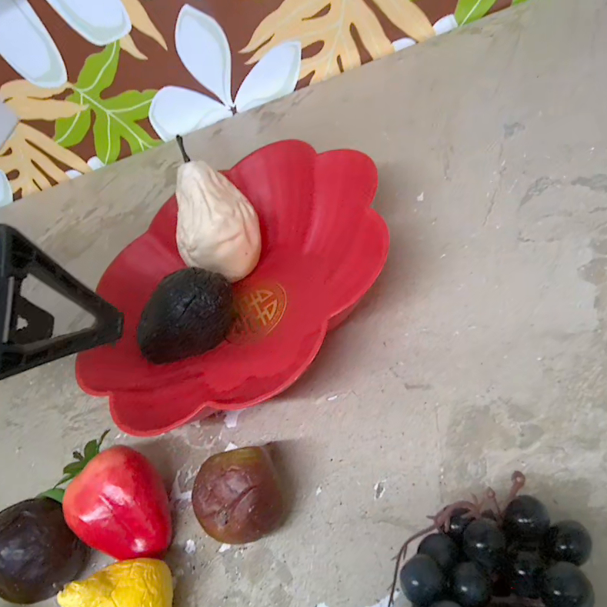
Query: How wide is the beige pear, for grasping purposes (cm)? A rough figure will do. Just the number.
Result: 6
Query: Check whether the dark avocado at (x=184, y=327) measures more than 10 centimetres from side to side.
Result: Nope.
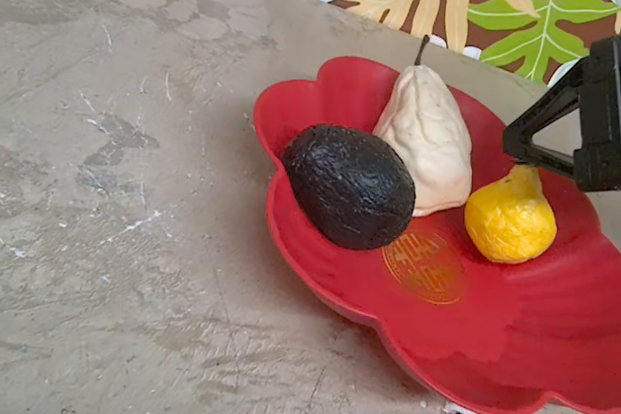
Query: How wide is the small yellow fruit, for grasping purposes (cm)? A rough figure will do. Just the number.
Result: 5
